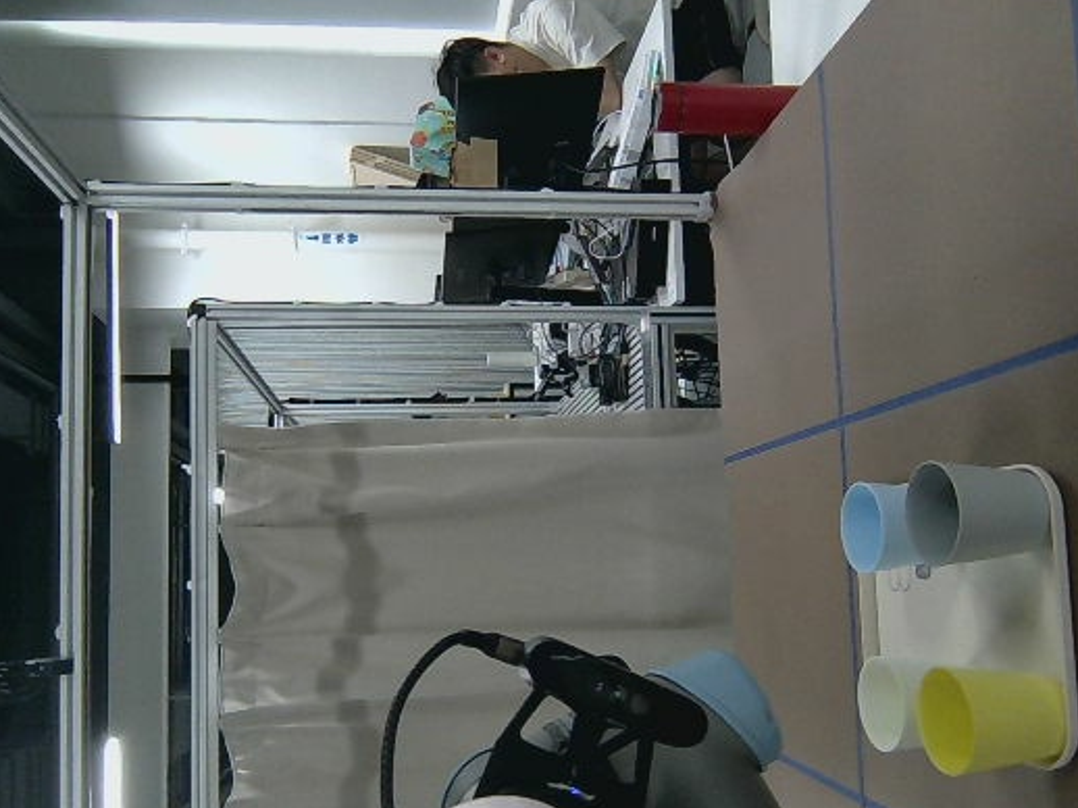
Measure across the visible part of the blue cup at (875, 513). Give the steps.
Actual size ~ 7.0 cm
Endpoints: (871, 483), (884, 570)
Size in the image = sqrt((884 - 871)**2 + (570 - 483)**2) = 88 px
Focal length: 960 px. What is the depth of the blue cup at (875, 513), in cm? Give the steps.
Depth = focal length * actual size / size in the image = 960 * 7.0 / 88 = 76.4 cm
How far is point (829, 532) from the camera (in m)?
1.07
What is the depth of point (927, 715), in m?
0.71
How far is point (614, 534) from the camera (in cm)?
196.7
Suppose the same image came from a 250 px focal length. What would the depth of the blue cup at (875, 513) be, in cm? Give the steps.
Depth = focal length * actual size / size in the image = 250 * 7.0 / 88 = 19.9 cm
